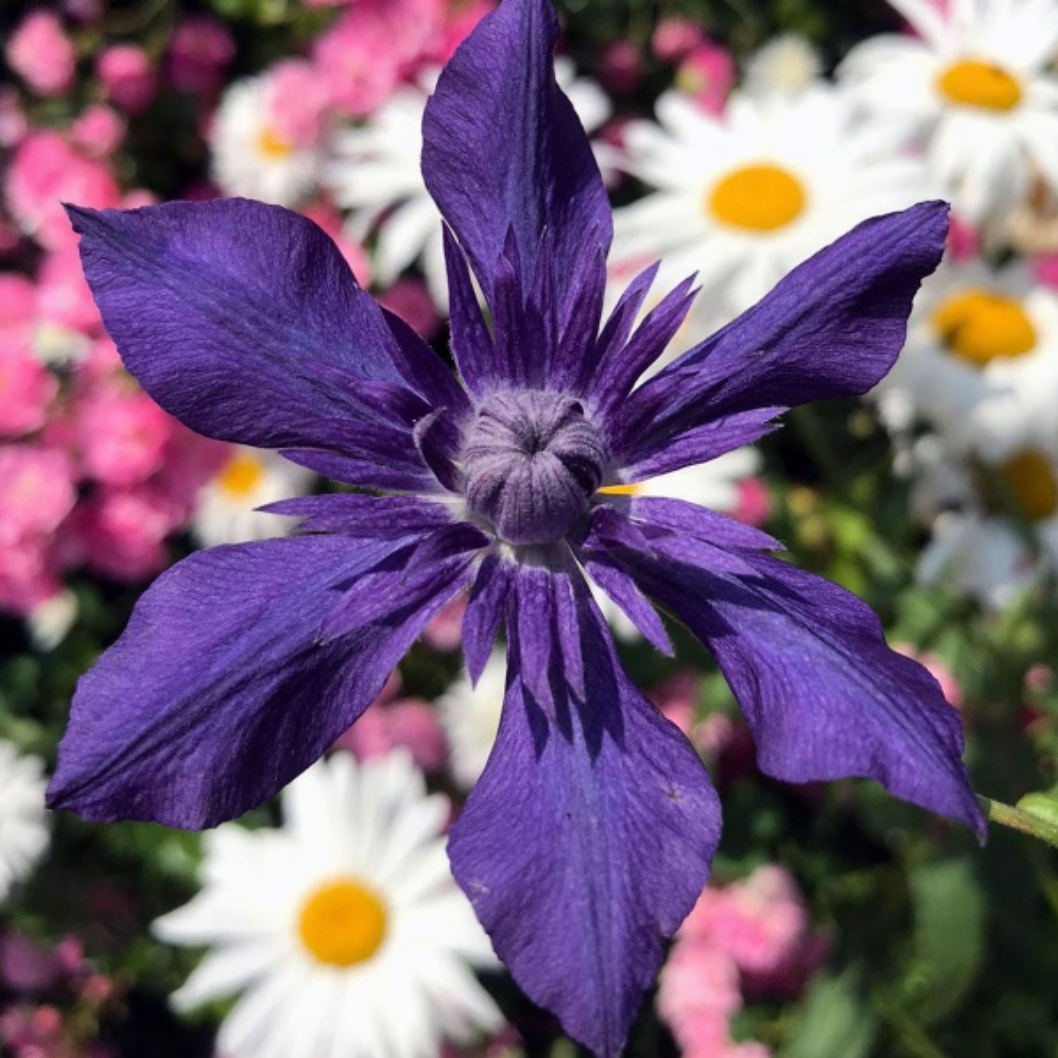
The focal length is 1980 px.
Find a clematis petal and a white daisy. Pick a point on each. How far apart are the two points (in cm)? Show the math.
Clematis petal: pixel (586, 836), depth ≈ 24.3 cm
White daisy: pixel (755, 187), depth ≈ 41.7 cm
Offset in the image plane ≈ 11.7 cm
Depth offset = 41.7 − 24.3 = 17.4 cm
Distance = √(offset in the image plane² + depth offset²) = √(11.7² + 17.4²) = 21.0 cm
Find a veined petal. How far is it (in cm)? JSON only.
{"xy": [226, 685], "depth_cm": 24.4}
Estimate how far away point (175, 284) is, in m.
0.25
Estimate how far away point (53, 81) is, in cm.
58.6
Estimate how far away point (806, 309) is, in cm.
25.3
